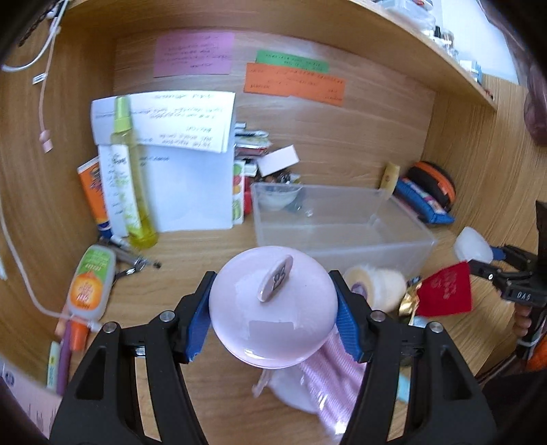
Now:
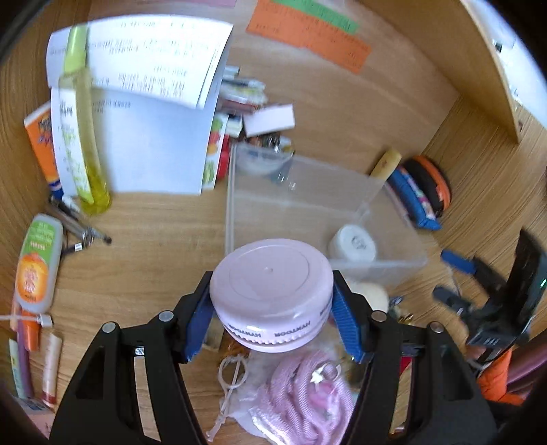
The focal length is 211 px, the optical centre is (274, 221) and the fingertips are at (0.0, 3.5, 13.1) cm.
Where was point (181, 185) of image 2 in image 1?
[215, 221]
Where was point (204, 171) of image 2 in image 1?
[233, 209]
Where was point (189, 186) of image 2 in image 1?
[222, 222]
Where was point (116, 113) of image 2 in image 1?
[157, 166]
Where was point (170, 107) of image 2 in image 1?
[201, 158]
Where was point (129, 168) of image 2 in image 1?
[171, 211]
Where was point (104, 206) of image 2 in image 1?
[152, 242]
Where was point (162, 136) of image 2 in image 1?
[197, 182]
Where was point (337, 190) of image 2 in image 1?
[346, 207]
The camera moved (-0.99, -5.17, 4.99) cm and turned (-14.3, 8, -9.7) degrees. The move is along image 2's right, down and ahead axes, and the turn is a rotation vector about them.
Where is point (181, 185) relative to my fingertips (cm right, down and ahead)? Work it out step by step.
Match in image 1: (215, 221)
Lens distortion: too large to triangulate
Depth ≈ 25.7 cm
Right of the camera ≈ -12.2 cm
Down from the camera ≈ -4.8 cm
From the fingertips = (right, down, depth) - fingertips = (-12.2, -4.8, 25.7) - (0.0, 3.5, 13.1) = (-12.2, -8.3, 12.6) cm
Between the fingers? no
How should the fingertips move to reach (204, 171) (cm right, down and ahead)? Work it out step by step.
Match in image 1: (233, 209)
Lens distortion: too large to triangulate
Depth ≈ 26.1 cm
Right of the camera ≈ -9.1 cm
Down from the camera ≈ -6.6 cm
From the fingertips = (right, down, depth) - fingertips = (-9.1, -6.6, 26.1) - (0.0, 3.5, 13.1) = (-9.1, -10.1, 13.0) cm
Between the fingers? no
